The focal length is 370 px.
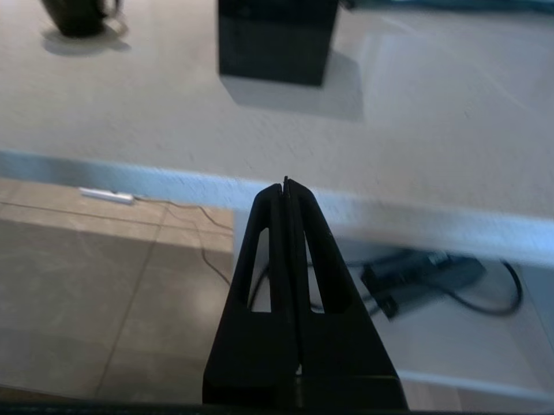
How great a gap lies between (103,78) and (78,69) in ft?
0.124

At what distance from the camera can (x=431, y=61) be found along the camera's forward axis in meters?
0.486

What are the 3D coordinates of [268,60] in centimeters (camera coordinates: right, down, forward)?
(-1.1, -16.8, 42.5)

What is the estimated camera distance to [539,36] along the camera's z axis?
0.576 m

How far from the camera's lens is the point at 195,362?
1.075 meters

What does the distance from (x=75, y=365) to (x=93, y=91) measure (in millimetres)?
954

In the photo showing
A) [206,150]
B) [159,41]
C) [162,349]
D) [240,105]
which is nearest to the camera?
[206,150]

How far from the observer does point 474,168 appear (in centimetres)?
36.3

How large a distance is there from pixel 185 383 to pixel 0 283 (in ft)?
2.292

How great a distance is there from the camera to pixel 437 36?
0.541m

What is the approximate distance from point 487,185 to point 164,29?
16.70 inches

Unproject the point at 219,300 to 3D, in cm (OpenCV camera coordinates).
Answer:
(-19.2, 30.1, 120.5)

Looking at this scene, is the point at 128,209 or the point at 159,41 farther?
the point at 128,209

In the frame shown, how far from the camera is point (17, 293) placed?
1.138 meters

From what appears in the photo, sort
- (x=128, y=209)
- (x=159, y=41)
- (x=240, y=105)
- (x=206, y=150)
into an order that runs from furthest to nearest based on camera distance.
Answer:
(x=128, y=209)
(x=159, y=41)
(x=240, y=105)
(x=206, y=150)

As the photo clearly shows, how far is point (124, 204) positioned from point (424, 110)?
1231 mm

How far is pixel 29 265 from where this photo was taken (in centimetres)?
119.9

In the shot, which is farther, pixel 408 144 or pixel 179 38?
pixel 179 38

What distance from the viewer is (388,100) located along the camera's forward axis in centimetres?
41.9

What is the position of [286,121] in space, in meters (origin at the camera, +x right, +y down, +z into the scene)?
(0.008, -0.087, 0.376)

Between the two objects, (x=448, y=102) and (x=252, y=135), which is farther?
(x=448, y=102)

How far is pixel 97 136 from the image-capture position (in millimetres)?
336

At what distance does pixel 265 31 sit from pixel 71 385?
3.519 feet
